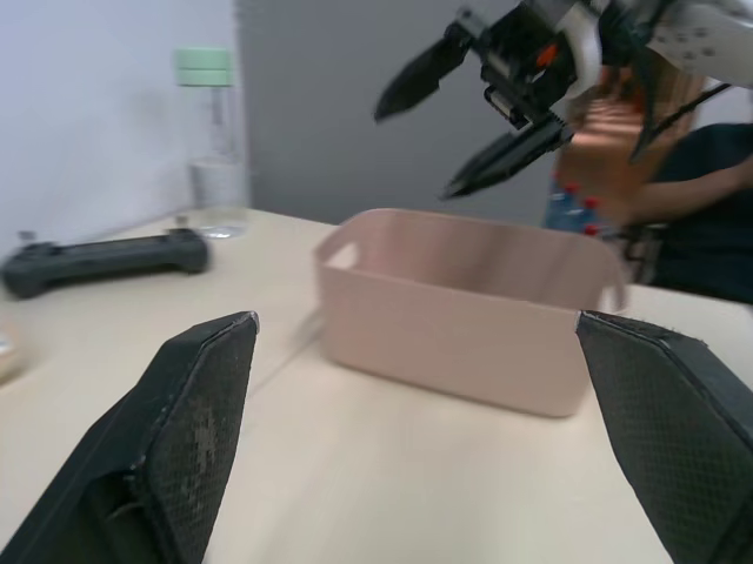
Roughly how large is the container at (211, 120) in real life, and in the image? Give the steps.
True size ≈ 24.2 cm
Edge pixels: (205, 49), (221, 237)
Apparent size = √((221 − 205)² + (237 − 49)²) = 189 px
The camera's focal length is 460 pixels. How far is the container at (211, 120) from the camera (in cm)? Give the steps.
Distance from the camera = focal length × true size / apparent size = 460 × 24.2 / 189 = 58.9 cm
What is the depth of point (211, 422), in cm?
7.2
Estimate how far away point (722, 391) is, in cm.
6.2
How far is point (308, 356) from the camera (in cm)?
40.2
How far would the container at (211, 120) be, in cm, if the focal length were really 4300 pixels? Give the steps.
Distance from the camera = focal length × true size / apparent size = 4300 × 24.2 / 189 = 550.6 cm
